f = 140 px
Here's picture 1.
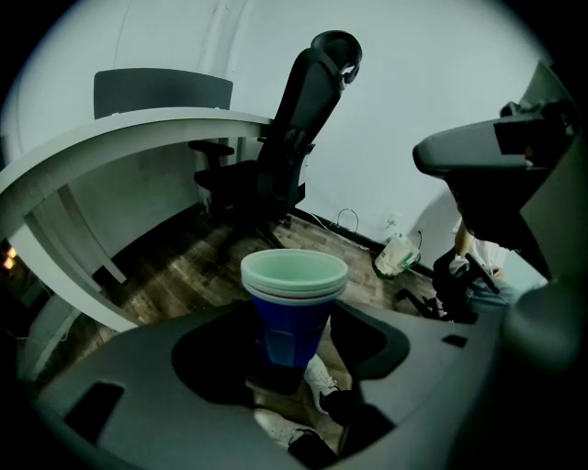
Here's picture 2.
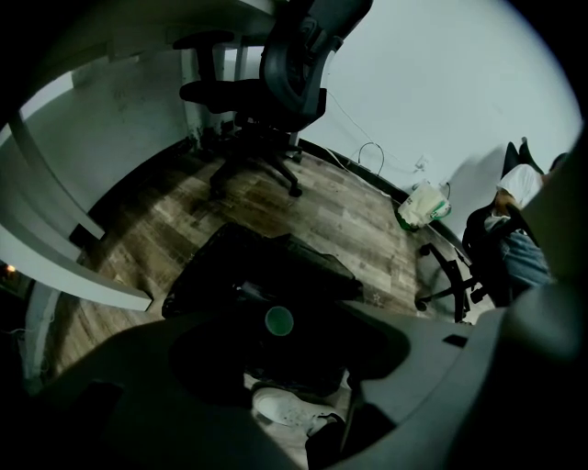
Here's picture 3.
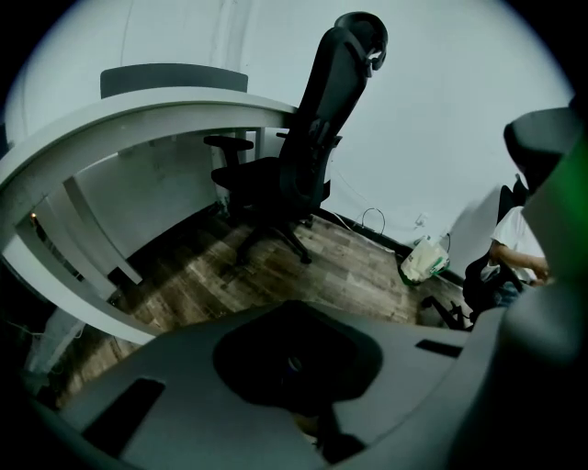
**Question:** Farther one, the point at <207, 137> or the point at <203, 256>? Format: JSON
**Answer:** {"answer": "point at <203, 256>"}

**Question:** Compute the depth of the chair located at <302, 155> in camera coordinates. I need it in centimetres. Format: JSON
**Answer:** {"answer_cm": 48.2}

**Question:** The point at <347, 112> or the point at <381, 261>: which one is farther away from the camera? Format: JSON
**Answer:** {"answer": "point at <381, 261>"}

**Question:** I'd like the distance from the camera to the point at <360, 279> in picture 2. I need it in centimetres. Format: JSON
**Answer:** {"answer_cm": 55.6}

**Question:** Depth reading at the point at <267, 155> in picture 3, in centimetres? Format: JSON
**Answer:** {"answer_cm": 103.5}

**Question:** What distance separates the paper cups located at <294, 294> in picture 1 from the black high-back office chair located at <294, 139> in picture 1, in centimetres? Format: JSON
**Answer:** {"answer_cm": 69.3}

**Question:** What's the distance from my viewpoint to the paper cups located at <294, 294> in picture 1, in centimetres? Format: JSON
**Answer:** {"answer_cm": 6.5}

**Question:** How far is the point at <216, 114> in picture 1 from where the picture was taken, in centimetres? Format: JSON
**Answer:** {"answer_cm": 22.6}

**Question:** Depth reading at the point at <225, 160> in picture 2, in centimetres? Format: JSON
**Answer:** {"answer_cm": 76.7}

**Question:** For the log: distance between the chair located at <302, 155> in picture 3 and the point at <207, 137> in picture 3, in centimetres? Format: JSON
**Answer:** {"answer_cm": 39.4}

